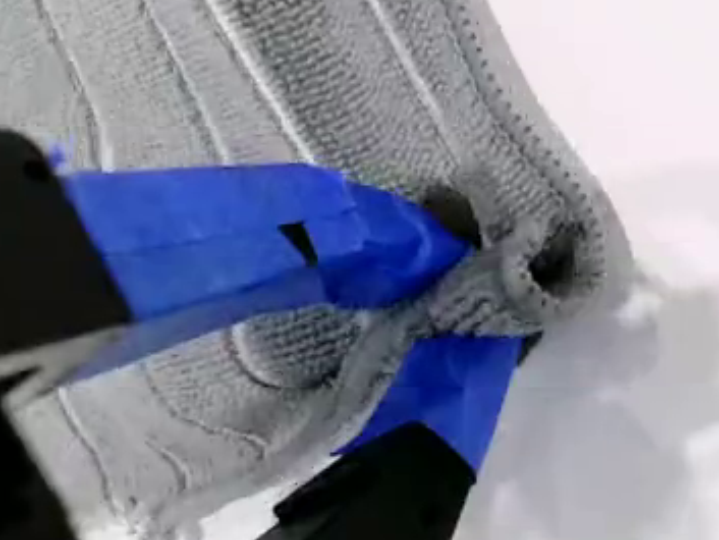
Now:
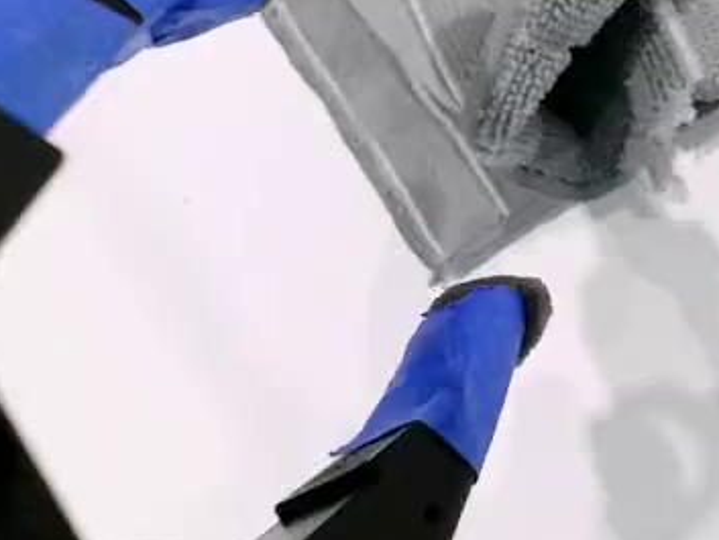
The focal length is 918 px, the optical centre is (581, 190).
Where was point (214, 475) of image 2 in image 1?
out of view
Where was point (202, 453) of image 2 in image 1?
out of view
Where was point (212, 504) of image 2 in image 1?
out of view
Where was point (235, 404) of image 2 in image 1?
out of view
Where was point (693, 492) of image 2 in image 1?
out of view
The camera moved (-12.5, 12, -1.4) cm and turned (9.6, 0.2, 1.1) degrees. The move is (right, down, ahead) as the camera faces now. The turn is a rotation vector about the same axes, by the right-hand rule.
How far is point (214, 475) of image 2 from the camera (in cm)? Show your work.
Same point in image 1: out of view, so can't triangulate
Depth ~ 28.3 cm
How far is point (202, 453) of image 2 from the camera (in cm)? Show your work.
Same point in image 1: out of view, so can't triangulate
Depth ~ 28.5 cm
